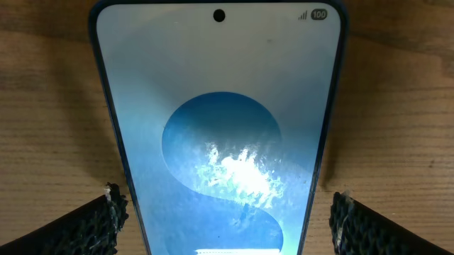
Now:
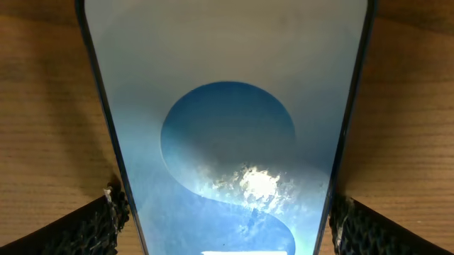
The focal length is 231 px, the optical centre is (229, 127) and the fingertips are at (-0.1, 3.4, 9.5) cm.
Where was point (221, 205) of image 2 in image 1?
[216, 201]
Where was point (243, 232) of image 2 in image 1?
[236, 225]
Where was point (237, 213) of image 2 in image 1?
[230, 208]
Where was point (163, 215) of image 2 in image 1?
[163, 210]
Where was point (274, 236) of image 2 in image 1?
[263, 229]
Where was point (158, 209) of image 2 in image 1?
[158, 204]
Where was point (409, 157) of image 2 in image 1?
[381, 155]
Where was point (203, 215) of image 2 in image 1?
[200, 210]
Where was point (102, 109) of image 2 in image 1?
[109, 115]
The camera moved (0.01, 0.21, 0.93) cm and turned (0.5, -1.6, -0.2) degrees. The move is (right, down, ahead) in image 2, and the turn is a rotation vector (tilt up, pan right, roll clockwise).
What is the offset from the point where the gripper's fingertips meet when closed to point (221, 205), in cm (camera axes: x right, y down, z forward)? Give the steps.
In image 1: (216, 201)
Lens distortion: small
Without the rotation = (216, 201) rotated by (-0.5, 1.6, 0.2) degrees = (222, 203)
Disparity in y = 203 - 205 = -2 px, too small to triangulate
Depth ≈ 8.4 cm
Right of the camera = (x - centre x) · depth / focal length = (221 - 229) · 8.4 / 231 = -0.3 cm
Down from the camera = (y - centre y) · depth / focal length = (205 - 127) · 8.4 / 231 = 2.8 cm
From the fingertips = (right, down, depth) - fingertips = (-0.3, 2.8, 8.4) - (-0.1, 3.4, 9.5) = (-0.2, -0.6, -1.1) cm
If I closed now, would that point be between the fingertips? yes
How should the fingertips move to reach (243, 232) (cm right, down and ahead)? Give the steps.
In image 1: (236, 225)
Lens distortion: small
Without the rotation = (236, 225) rotated by (-0.5, 1.6, 0.2) degrees = (242, 228)
Disparity in y = 228 - 232 = -4 px, too small to triangulate
Depth ≈ 9.0 cm
Right of the camera = (x - centre x) · depth / focal length = (243 - 229) · 9.0 / 231 = 0.5 cm
Down from the camera = (y - centre y) · depth / focal length = (232 - 127) · 9.0 / 231 = 4.1 cm
From the fingertips = (right, down, depth) - fingertips = (0.5, 4.1, 9.0) - (-0.1, 3.4, 9.5) = (0.6, 0.7, -0.5) cm
If I closed now, would that point be between the fingertips? yes
